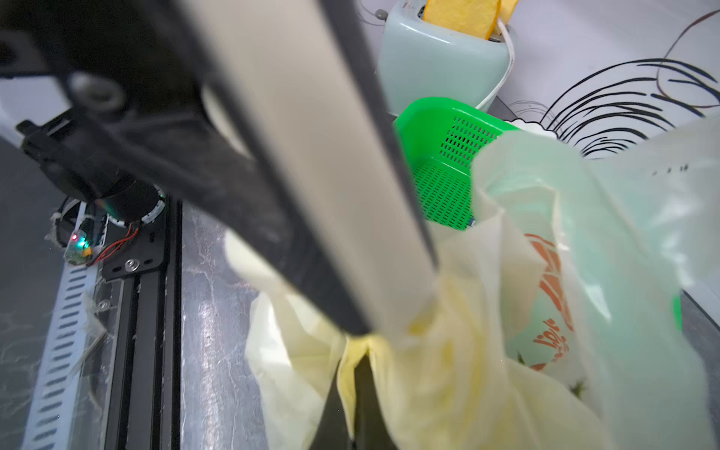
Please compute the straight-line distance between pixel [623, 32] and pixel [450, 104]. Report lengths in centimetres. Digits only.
31.9
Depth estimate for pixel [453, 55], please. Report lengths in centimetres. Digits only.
40.1
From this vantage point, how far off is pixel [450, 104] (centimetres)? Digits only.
41.4
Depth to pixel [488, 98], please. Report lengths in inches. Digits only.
16.4
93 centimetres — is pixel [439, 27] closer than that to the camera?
yes
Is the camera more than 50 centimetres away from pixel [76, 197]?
no
